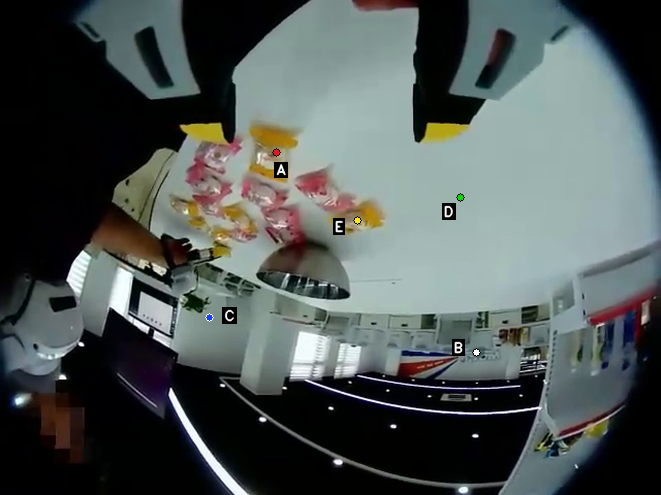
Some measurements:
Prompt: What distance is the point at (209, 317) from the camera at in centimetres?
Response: roughly 429.3 centimetres

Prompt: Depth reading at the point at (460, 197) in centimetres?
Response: roughly 23.4 centimetres

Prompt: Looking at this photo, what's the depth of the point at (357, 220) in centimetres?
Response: roughly 31.0 centimetres

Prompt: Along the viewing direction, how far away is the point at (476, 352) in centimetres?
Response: roughly 156.3 centimetres

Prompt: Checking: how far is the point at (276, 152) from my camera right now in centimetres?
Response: roughly 21.0 centimetres

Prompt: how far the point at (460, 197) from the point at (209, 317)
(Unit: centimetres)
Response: roughly 522.1 centimetres

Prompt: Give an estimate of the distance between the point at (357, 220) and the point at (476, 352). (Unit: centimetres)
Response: roughly 223.0 centimetres

